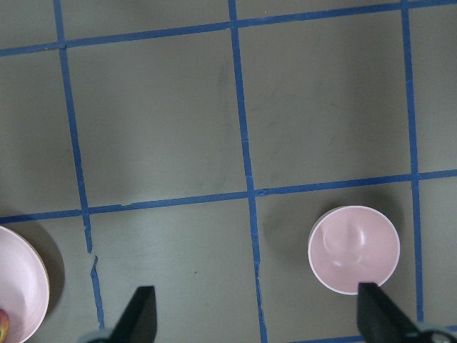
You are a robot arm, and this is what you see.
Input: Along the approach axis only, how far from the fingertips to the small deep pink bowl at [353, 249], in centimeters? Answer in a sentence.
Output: Along the gripper's pointing direction, the small deep pink bowl at [353, 249] lies ahead of the fingertips by 31.1 cm.
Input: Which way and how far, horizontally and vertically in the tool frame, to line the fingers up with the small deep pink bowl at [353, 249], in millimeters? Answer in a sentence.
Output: To line the gripper up with the small deep pink bowl at [353, 249] in its own frame, it should move 164 mm to the right and 86 mm down.
